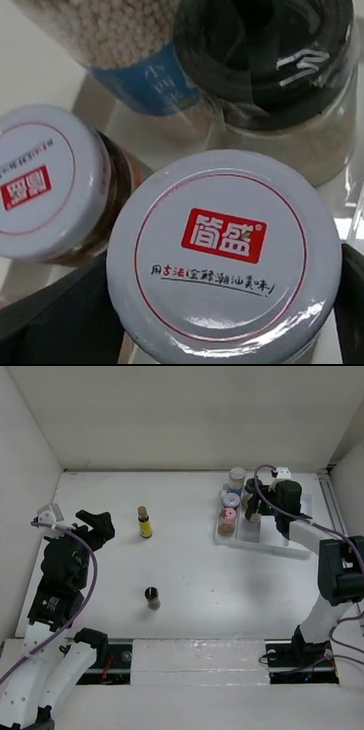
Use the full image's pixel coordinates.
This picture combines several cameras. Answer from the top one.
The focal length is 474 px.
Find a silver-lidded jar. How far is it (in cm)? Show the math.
Position in the image: (222, 257)
Edge pixels: (107, 252), (339, 276)
Apparent size = sqrt((339 - 107)^2 + (276 - 252)^2) = 233 px
Physical size: about 5.9 cm
Depth = focal length * physical size / apparent size = 474 * 5.9 / 233 = 12.0 cm
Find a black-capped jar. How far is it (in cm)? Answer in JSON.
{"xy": [276, 37], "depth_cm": 15.3}
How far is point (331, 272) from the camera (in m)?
0.12
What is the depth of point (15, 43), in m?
0.32
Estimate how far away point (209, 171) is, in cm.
12.5
